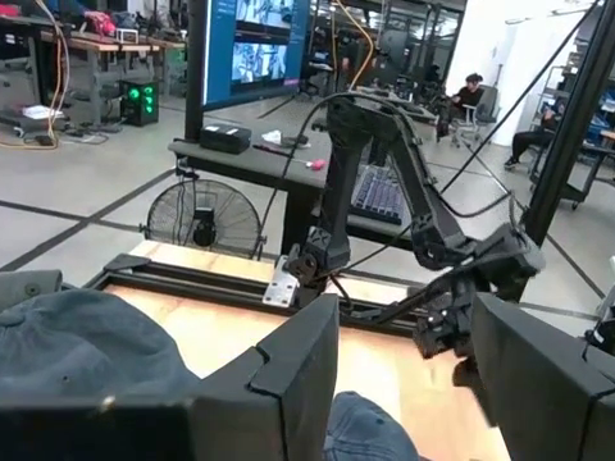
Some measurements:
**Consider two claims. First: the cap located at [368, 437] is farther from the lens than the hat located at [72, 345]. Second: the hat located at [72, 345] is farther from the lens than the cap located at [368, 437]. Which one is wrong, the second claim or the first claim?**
the second claim

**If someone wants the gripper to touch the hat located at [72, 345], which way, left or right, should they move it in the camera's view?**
left

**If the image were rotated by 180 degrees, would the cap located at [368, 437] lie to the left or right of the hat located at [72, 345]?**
left

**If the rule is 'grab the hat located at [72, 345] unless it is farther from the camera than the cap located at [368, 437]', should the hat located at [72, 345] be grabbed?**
yes

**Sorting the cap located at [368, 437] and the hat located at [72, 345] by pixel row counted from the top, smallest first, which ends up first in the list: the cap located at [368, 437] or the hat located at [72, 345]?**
the hat

